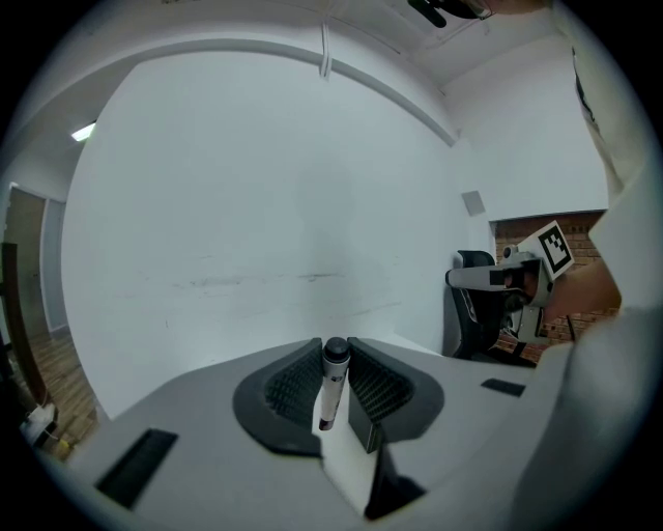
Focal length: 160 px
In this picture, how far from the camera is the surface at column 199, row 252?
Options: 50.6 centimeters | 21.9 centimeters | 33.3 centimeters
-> 33.3 centimeters
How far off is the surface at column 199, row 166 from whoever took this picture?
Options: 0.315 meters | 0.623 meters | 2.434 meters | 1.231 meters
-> 0.315 meters
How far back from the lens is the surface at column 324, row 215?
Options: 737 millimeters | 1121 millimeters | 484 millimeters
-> 484 millimeters
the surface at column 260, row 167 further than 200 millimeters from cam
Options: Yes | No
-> Yes
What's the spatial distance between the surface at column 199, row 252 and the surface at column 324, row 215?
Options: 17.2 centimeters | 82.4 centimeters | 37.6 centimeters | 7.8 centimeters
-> 37.6 centimeters
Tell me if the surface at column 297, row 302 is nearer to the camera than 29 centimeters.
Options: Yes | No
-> No
